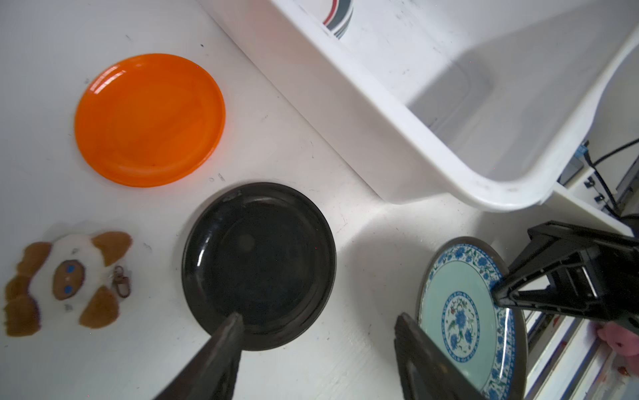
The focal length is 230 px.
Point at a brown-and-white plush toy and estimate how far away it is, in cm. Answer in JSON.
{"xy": [69, 277], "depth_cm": 19.1}
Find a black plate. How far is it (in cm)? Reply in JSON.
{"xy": [258, 264], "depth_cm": 23.5}
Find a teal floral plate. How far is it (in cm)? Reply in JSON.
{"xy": [460, 312], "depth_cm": 21.6}
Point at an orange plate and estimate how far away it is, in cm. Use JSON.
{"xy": [148, 117], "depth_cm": 25.5}
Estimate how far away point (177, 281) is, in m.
0.229
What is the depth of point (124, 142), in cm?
24.6
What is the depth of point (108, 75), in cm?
24.9
